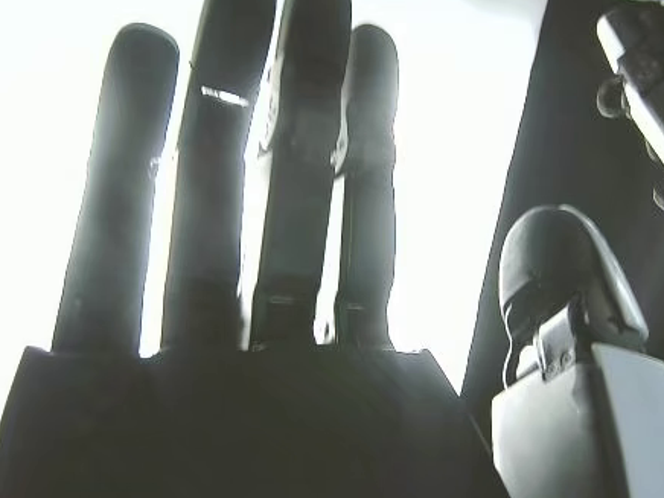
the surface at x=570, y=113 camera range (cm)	49.9
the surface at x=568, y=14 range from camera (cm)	46.6
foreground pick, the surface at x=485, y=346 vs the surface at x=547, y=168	surface at x=547, y=168
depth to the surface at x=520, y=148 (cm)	50.2
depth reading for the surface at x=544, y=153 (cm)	50.9
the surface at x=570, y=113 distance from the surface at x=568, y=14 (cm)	9.7
